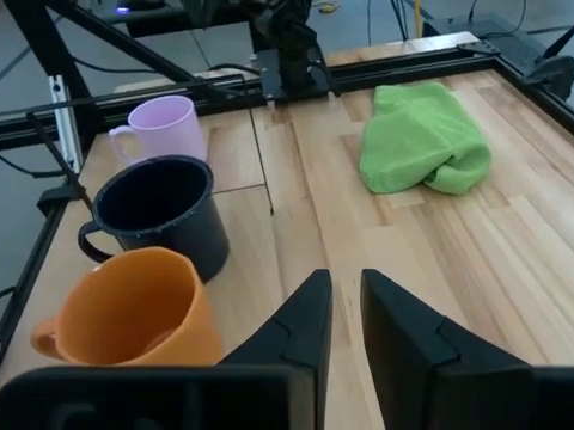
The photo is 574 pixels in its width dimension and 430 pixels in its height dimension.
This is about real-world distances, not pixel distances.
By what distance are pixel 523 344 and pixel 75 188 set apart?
57.5cm

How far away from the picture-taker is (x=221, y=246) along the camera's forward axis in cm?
37.6

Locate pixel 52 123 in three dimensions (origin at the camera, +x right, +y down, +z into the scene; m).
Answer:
(-0.403, -0.157, 0.694)

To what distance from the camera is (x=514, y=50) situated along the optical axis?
0.69 metres

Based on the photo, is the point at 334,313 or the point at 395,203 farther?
the point at 395,203

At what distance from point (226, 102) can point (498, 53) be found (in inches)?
20.02

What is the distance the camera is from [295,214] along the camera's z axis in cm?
49.0

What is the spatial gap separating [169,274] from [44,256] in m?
0.30

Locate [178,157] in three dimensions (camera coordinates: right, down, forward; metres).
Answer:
(-0.101, -0.054, 0.372)

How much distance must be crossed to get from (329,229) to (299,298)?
381 mm

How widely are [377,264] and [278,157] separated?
0.24m

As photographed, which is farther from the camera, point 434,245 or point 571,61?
point 571,61

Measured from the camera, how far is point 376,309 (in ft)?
0.27

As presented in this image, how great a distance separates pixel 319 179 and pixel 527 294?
11.19 inches

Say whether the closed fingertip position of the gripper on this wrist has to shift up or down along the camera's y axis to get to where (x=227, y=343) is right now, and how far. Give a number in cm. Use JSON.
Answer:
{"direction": "down", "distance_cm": 8.8}

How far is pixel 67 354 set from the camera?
23.2cm

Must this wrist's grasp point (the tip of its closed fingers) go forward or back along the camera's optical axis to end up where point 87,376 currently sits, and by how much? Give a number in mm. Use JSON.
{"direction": "back", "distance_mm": 71}

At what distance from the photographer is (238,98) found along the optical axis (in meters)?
0.68

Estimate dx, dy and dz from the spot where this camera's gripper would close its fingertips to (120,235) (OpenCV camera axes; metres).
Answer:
(-0.146, -0.003, 0.198)

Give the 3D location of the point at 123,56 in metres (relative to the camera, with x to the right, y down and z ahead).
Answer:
(-0.283, -0.276, 0.695)

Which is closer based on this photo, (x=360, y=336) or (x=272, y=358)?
(x=272, y=358)

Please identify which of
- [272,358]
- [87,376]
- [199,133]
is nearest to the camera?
[87,376]

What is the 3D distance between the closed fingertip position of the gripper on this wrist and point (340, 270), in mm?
315

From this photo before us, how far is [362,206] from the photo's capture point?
1.586 feet

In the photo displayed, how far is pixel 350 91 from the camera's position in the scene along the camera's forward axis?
2.276ft

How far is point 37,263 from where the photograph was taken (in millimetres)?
487

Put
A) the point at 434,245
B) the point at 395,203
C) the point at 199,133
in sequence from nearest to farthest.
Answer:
the point at 434,245, the point at 395,203, the point at 199,133
